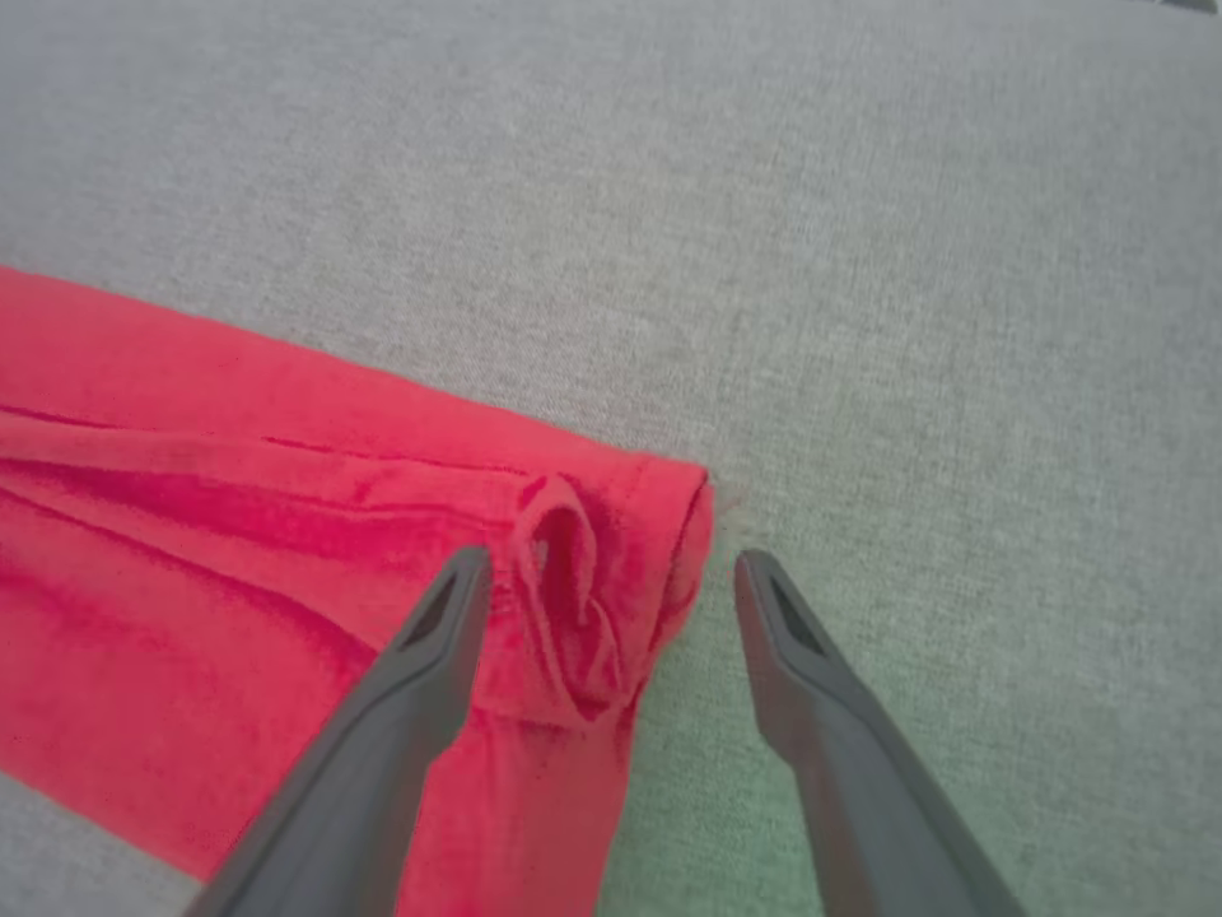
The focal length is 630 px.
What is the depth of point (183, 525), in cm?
15.4
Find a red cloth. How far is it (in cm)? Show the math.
Location: (573, 599)
Opposite edges: (113, 834), (261, 337)
Apparent size = sqrt((261 - 113)^2 + (834 - 337)^2) = 519 px
True size: about 12.2 cm
Depth = focal length * true size / apparent size = 630 * 12.2 / 519 = 14.8 cm
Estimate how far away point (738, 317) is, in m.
0.168
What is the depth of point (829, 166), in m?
0.188
